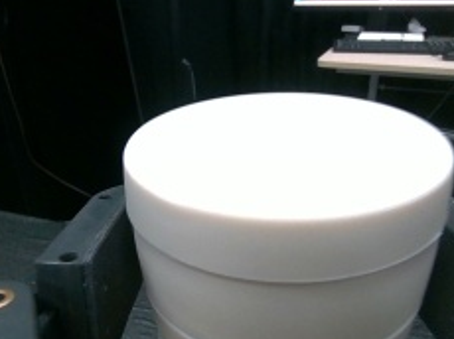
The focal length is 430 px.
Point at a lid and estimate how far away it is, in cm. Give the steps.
Location: (289, 184)
Edges: (125, 187), (451, 187)
Size in the image = 451 - 125 = 326 px
True size ≈ 5.3 cm
Depth = focal length * true size / size in the image = 430 * 5.3 / 326 = 7.0 cm
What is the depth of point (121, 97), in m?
1.352
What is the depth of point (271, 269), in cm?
6.2
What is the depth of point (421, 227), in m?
0.066
